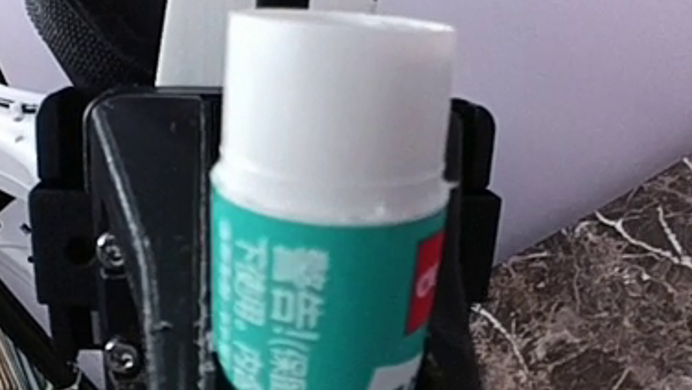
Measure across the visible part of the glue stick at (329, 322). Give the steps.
True size ~ 2.0 cm
Edges: (212, 318), (425, 326)
Size in pixels = sqrt((425 - 212)**2 + (326 - 318)**2) = 213 px
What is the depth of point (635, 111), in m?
0.613
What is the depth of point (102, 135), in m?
0.098
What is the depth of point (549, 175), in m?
0.640
